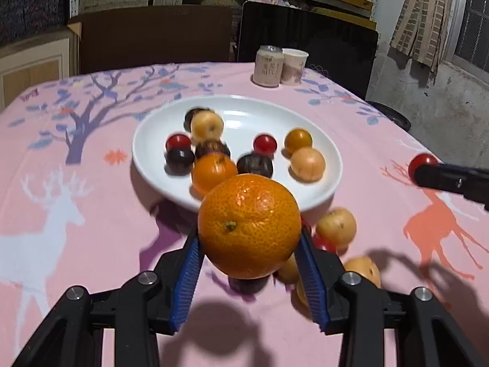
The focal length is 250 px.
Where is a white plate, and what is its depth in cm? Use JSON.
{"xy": [246, 117], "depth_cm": 39.2}
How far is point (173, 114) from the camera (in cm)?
34.4
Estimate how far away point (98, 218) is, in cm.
21.4
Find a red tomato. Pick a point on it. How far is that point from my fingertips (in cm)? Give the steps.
Where the fingertips would meet: pixel (247, 234), depth: about 13.1 cm
Red tomato: pixel (176, 141), depth: about 27.9 cm
Forward = object depth - fingertip depth = 27.9 - 13.1 = 14.8 cm
Right of the fingertips: about -8.3 cm
Down from the fingertips: about -6.7 cm
Straight-line distance = sqrt(forward^2 + right^2 + down^2) = sqrt(14.8^2 + (-8.3)^2 + (-6.7)^2) = 18.2 cm
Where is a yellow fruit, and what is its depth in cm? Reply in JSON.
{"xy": [336, 227], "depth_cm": 21.1}
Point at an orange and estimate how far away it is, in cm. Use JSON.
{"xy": [248, 220], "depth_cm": 9.6}
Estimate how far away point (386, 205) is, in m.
0.289
